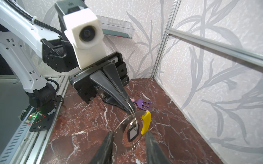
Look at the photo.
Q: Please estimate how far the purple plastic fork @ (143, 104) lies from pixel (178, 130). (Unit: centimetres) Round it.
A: Approx. 23 centimetres
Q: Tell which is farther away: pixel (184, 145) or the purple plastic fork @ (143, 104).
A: The purple plastic fork @ (143, 104)
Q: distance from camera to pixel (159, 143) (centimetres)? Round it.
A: Approx. 43 centimetres
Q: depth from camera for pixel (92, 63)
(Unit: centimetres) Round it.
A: Approx. 17 centimetres
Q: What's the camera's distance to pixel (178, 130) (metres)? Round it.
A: Approx. 0.50 metres
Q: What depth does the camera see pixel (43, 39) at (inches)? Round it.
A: Approx. 9 inches
